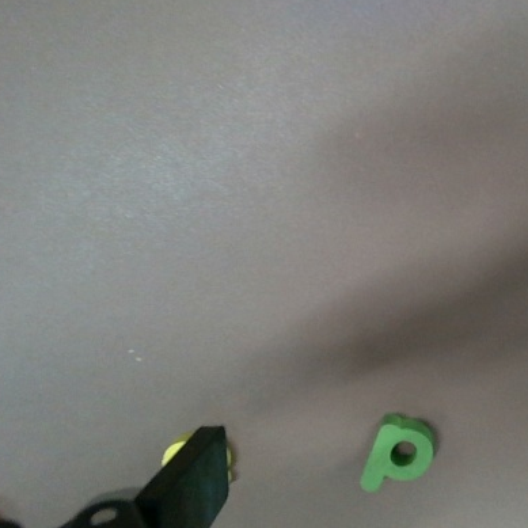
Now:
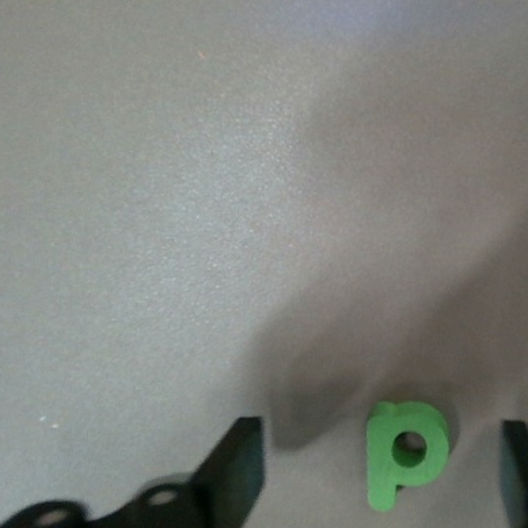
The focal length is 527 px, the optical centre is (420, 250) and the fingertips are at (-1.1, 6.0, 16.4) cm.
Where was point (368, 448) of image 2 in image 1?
[374, 446]
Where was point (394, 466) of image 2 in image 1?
[388, 463]
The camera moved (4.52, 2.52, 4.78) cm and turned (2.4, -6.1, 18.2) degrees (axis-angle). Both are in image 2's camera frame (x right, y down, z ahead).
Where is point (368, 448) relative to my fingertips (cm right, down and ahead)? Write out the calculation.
In image 1: (374, 446)
Lens distortion: small
Corrected for the turn = (374, 446) rotated by (-2.4, 6.1, -18.2) degrees = (497, 468)
Disparity in x = 497 - 368 = 129 px
Pixels from centre = 497 - 420 = 77 px
Depth = (focal length * move right - pixels from centre * move ahead) / disparity = (527 * 4.52 - 77 * 4.78) / 129 = (2382.04 - 368.06) / 129 = 2013.98 / 129 = 15.6 cm
Right of the camera = (x - centre x) * depth / focal length = (368 - 420) * 15.6 / 527 = -1.5 cm
Down from the camera = (y - centre y) * depth / focal length = (448 - 250) * 15.6 / 527 = 5.9 cm
From the fingertips = (right, down, depth) - fingertips = (-1.5, 5.9, 15.6) - (-1.1, 6.0, 16.4) = (-0.4, -0.1, -0.8) cm
Is that point where the fingertips would close? yes
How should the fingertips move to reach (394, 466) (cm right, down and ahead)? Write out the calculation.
In image 1: (388, 463)
Lens distortion: small
Corrected for the turn = (388, 463) rotated by (-2.4, 6.1, -18.2) degrees = (517, 481)
Disparity in x = 517 - 394 = 123 px
Pixels from centre = 517 - 420 = 97 px
Depth = (focal length * move right - pixels from centre * move ahead) / disparity = (527 * 4.52 - 97 * 4.78) / 123 = (2382.04 - 463.66) / 123 = 1918.38 / 123 = 15.6 cm
Right of the camera = (x - centre x) * depth / focal length = (394 - 420) * 15.6 / 527 = -0.8 cm
Down from the camera = (y - centre y) * depth / focal length = (466 - 250) * 15.6 / 527 = 6.4 cm
From the fingertips = (right, down, depth) - fingertips = (-0.8, 6.4, 15.6) - (-1.1, 6.0, 16.4) = (0.3, 0.4, -0.8) cm
Is that point where the fingertips would close? yes
